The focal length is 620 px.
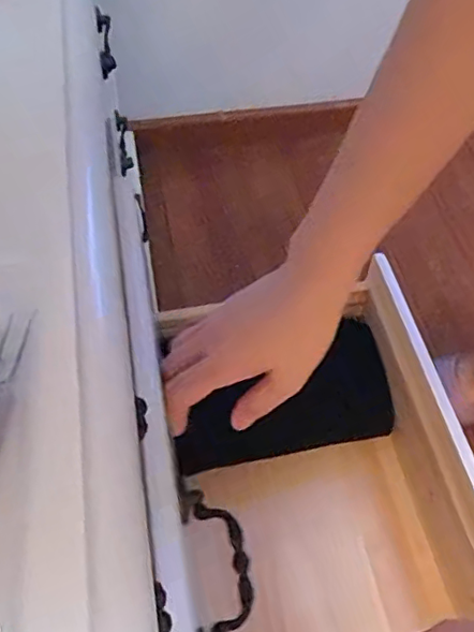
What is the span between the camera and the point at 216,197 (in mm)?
1145

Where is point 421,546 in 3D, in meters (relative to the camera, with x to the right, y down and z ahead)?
(0.178, 0.217, 0.582)

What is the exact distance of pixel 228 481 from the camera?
24.43 inches

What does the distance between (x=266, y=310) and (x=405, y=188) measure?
4.44 inches

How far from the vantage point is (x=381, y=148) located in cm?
34.8

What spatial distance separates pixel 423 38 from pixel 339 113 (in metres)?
0.918

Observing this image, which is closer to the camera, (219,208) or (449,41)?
(449,41)

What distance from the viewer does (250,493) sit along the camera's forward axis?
620 millimetres

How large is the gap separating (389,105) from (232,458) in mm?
386

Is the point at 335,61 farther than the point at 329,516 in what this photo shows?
Yes

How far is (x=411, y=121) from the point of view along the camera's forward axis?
0.337 m

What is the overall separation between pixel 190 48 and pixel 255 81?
160 millimetres

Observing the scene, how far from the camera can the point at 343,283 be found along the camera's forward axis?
14.74 inches

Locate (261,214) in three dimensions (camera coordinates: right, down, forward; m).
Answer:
(0.052, -0.199, 1.187)

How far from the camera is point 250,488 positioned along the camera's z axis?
622mm

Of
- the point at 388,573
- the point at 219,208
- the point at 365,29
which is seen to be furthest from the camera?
the point at 219,208

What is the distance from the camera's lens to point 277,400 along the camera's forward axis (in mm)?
394

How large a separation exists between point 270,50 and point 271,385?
72.0 cm

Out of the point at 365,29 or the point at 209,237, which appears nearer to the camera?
the point at 365,29

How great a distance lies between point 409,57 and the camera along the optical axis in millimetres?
320

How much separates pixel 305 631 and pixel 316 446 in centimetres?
16.5

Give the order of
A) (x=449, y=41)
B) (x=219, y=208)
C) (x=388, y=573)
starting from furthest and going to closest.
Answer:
1. (x=219, y=208)
2. (x=388, y=573)
3. (x=449, y=41)

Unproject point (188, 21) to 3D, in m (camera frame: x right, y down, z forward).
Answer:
(-0.063, -0.397, 0.820)
